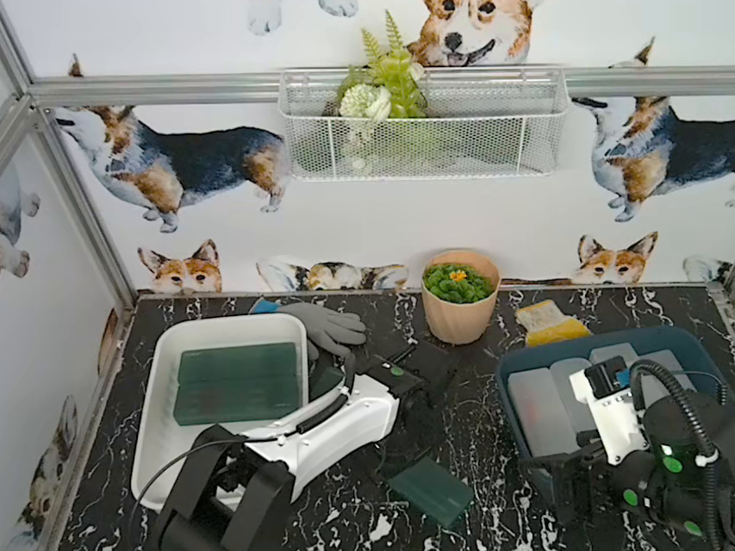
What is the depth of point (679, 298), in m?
1.23
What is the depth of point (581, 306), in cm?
122.5
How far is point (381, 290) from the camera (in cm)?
126.9
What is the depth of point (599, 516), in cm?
58.8
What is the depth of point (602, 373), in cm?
57.9
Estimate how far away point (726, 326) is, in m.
1.20
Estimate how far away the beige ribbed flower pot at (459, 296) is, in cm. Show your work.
Edges: (422, 296), (496, 296)
True size: about 12.5 cm
Apparent size = 496 - 422 = 74 px
Focal length: about 640 px
Depth = focal length * true size / apparent size = 640 * 12.5 / 74 = 108.1 cm
